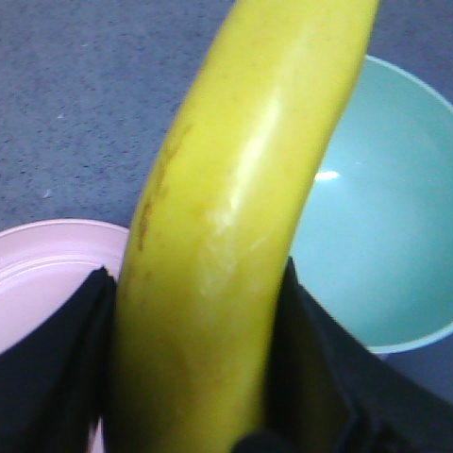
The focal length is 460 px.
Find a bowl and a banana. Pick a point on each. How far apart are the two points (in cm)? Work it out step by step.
Bowl: pixel (396, 249), depth: about 32.4 cm
Banana: pixel (223, 198), depth: about 9.6 cm
Gap in the image plane: about 13.5 cm
Depth gap = 32.4 - 9.6 = 22.8 cm
Straight-line distance = sqrt(gap in the image plane^2 + depth gap^2) = sqrt(13.5^2 + 22.8^2) = 26.5 cm
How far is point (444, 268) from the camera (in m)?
0.288
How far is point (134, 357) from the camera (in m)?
0.098
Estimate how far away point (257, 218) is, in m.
0.097
